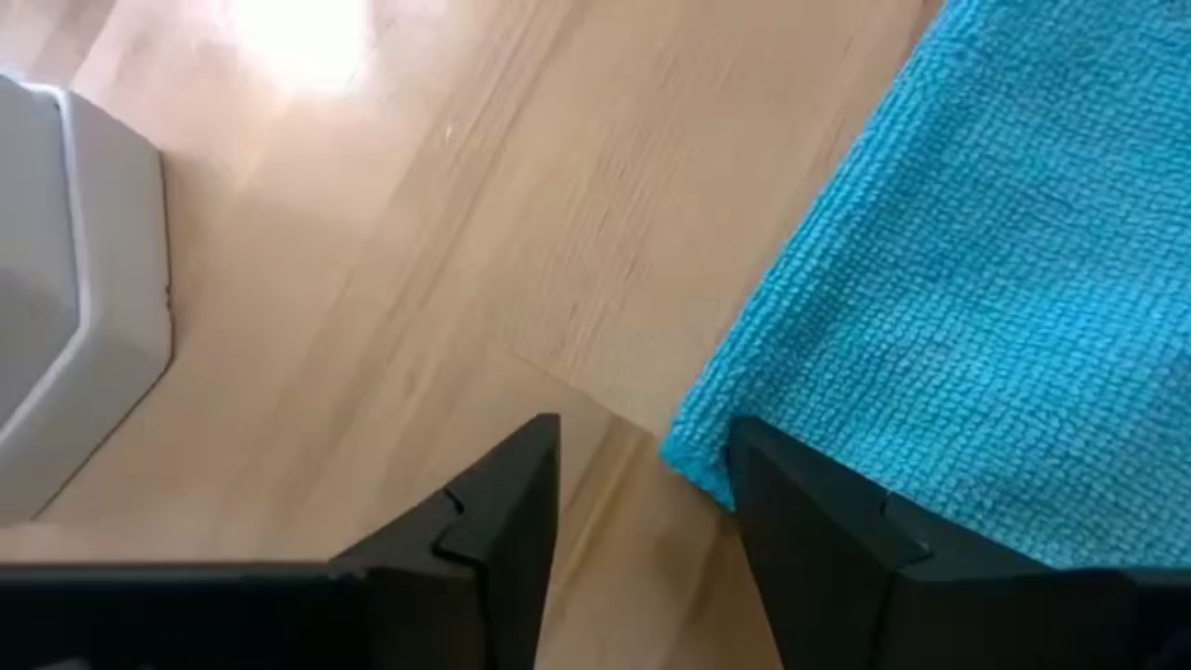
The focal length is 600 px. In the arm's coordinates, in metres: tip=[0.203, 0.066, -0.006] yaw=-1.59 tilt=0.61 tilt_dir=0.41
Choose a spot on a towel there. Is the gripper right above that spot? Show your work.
Towel there: pixel (698, 456)
Where the gripper would land: (657, 445)
Error right in the picture ≈ 0.007 m
Error up in the picture ≈ -0.002 m
Picture right, in the arm's axes = (cos(yaw), sin(yaw)) = (cos(-1.59), sin(-1.59)) = (-0.019, -1.000)
Picture up, in the arm's axes = (-sin(yaw), cos(yaw)) = (1.000, -0.019)
Move = error right × picture right + error up × picture up = 0.007 × (-0.019, -1.000) + (-0.002) × (1.000, -0.019) = (-0.002, -0.007) m
Target = tip + move = (0.203, 0.066) + (-0.002, -0.007) = (0.201, 0.059) m
Distance to move = √((-0.002)² + (-0.007)²) = 0.007 m
Lined up (within 0.02 m)? 0.007 < 0.02, so yes
